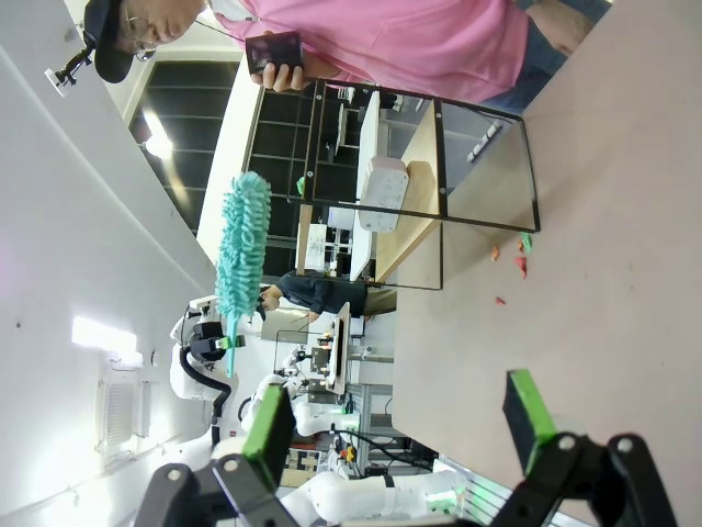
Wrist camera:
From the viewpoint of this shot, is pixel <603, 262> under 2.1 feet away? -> yes
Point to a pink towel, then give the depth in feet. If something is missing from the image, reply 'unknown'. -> unknown
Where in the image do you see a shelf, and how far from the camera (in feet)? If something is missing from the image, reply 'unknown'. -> <428, 187>, 2 feet
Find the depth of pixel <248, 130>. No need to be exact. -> 17 feet
